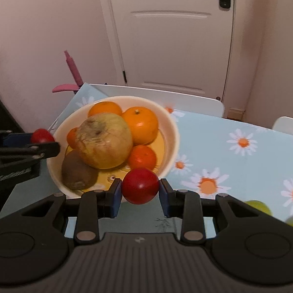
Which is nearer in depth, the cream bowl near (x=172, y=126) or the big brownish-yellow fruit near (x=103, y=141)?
The nearer one is the big brownish-yellow fruit.

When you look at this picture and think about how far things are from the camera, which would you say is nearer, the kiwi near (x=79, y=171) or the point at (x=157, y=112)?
That's the kiwi near (x=79, y=171).

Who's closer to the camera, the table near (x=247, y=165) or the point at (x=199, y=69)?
Pretty sure it's the table near (x=247, y=165).

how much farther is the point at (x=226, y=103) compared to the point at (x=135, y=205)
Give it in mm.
by 1022 millimetres

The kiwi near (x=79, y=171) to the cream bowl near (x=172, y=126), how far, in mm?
I get 145 millimetres.

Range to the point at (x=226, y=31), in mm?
Its depth is about 837 millimetres.

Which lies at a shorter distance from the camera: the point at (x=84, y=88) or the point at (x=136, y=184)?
The point at (x=136, y=184) is closest.

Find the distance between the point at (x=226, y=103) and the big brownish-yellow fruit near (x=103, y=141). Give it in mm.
Best guess: 1273 millimetres.

